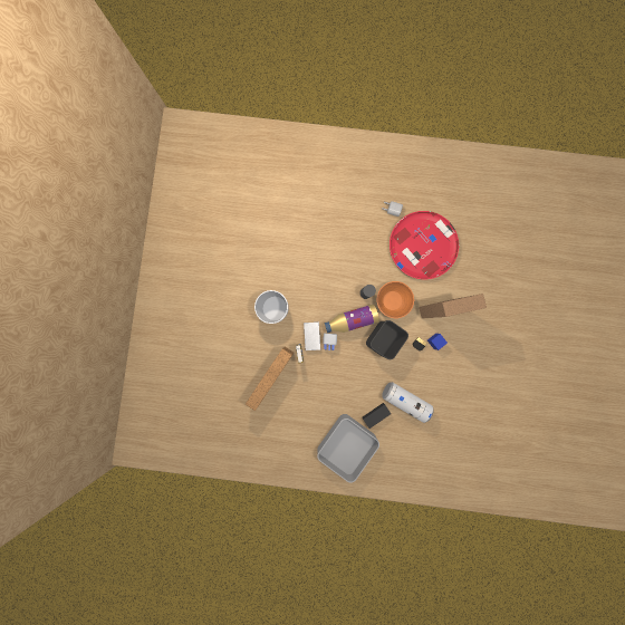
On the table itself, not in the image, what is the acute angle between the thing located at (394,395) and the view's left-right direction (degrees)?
31
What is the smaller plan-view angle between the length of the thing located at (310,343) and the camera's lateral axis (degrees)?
87
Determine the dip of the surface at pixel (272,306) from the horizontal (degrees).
0
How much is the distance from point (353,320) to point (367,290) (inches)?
3.6
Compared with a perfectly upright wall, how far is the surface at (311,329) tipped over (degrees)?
90
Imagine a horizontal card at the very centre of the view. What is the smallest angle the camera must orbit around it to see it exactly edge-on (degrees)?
88
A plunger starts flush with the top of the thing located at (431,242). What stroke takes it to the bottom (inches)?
0.5
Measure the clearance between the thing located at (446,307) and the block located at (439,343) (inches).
2.0
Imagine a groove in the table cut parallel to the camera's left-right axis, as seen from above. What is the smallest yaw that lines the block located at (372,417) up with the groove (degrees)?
34
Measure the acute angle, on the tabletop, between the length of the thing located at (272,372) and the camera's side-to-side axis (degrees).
56
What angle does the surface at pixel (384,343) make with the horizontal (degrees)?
0
